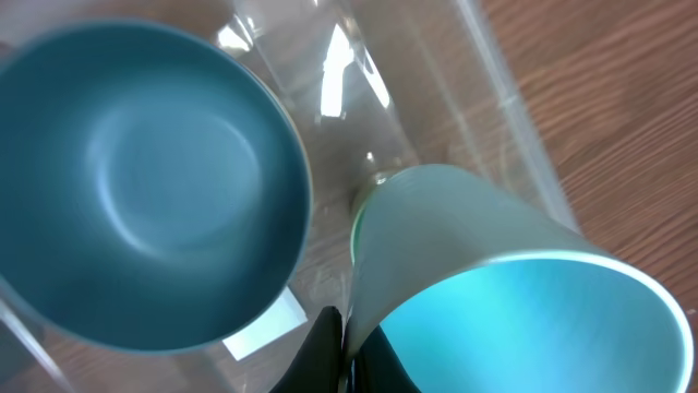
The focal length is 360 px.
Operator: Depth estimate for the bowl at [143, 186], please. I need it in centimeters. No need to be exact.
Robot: Approx. 24 centimeters.
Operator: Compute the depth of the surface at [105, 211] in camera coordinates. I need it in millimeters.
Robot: Approx. 234 millimeters.
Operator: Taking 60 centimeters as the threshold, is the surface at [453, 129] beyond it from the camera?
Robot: No.
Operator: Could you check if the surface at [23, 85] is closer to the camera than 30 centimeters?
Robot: Yes.
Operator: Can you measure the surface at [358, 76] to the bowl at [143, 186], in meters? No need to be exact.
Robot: Approx. 0.17 meters.
